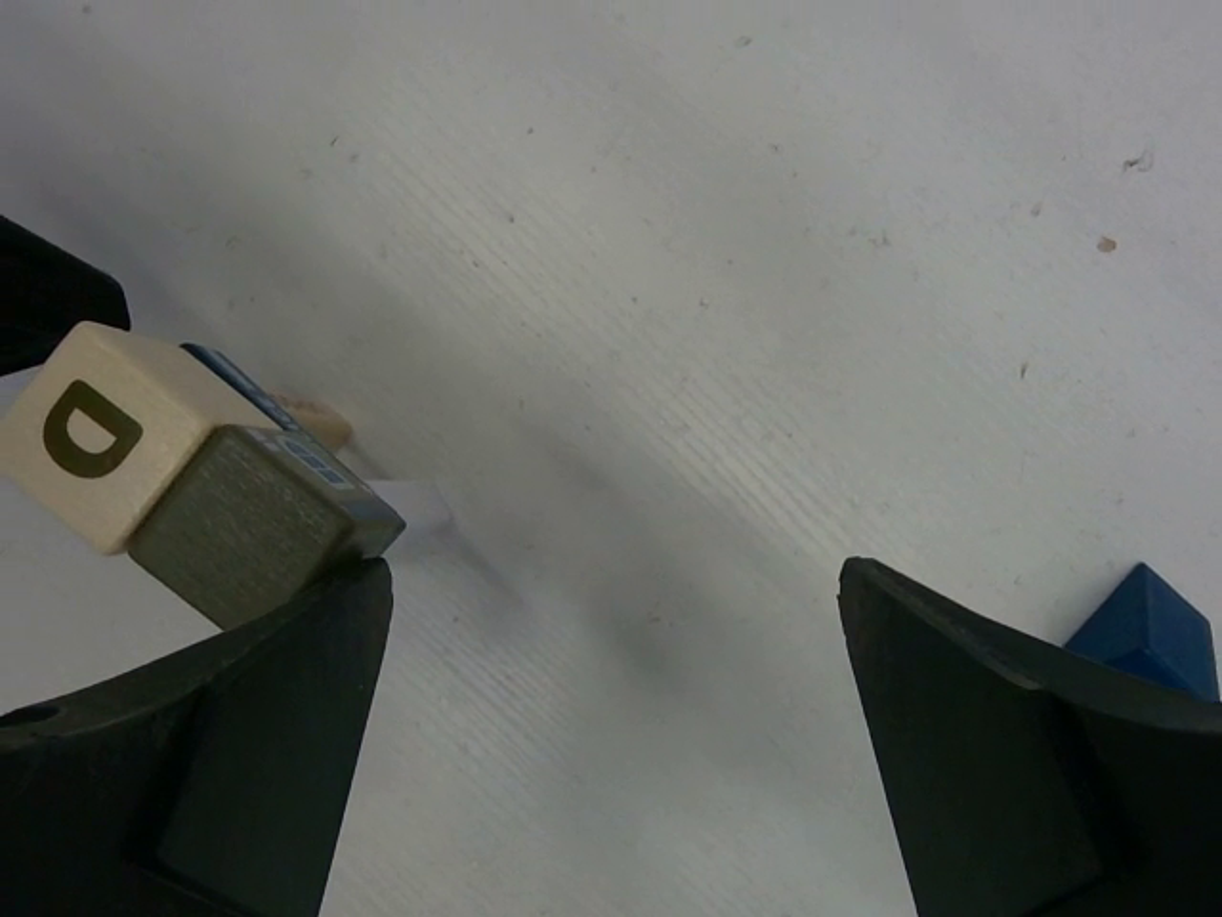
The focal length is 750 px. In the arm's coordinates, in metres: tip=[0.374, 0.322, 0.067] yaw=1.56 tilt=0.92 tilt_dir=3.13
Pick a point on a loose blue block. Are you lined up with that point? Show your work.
Loose blue block: pixel (1144, 627)
Spot straight below the gripper: (621, 539)
Gap right in the picture: about 0.145 m
Gap up in the picture: about -0.023 m
Picture right, in the arm's axes = (cos(yaw), sin(yaw)) = (cos(1.56), sin(1.56)) = (0.011, 1.000)
Picture up, in the arm's axes = (-sin(yaw), cos(yaw)) = (-1.000, 0.011)
Move = gap right * picture right + gap up * picture up = 0.145 * (0.011, 1.000) + (-0.023) * (-1.000, 0.011) = (0.025, 0.145) m
Target = tip + move = (0.374, 0.322) + (0.025, 0.145) = (0.399, 0.467) m
Length of the move = sqrt(0.025^2 + 0.145^2) = 0.147 m
Lined up (within 0.02 m)? 0.147 >= 0.02, so no
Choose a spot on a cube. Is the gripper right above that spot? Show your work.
Cube: pixel (178, 480)
Spot straight below the gripper: (621, 539)
Gap right in the picture: about -0.074 m
Gap up in the picture: about 0.015 m
Picture right, in the arm's axes = (cos(yaw), sin(yaw)) = (cos(1.56), sin(1.56)) = (0.011, 1.000)
Picture up, in the arm's axes = (-sin(yaw), cos(yaw)) = (-1.000, 0.011)
Move = gap right * picture right + gap up * picture up = -0.074 * (0.011, 1.000) + 0.015 * (-1.000, 0.011) = (-0.016, -0.074) m
Target = tip + move = (0.374, 0.322) + (-0.016, -0.074) = (0.358, 0.248) m
Length of the move = sqrt((-0.016)^2 + (-0.074)^2) = 0.076 m
Lined up (within 0.02 m)? 0.076 >= 0.02, so no
